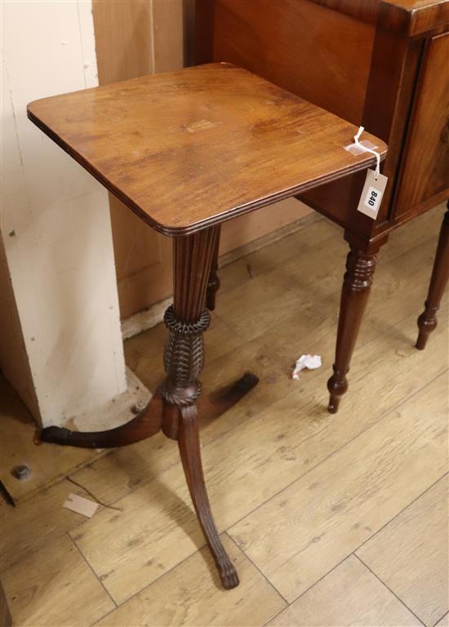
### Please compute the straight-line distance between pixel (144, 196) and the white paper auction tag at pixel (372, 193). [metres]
0.34 metres.

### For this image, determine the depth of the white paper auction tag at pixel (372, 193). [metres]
1.48 metres.

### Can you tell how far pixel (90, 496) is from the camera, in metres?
1.78 metres.

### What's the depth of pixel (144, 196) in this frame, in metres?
1.31 metres.

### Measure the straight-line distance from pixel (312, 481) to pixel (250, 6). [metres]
0.77 metres.

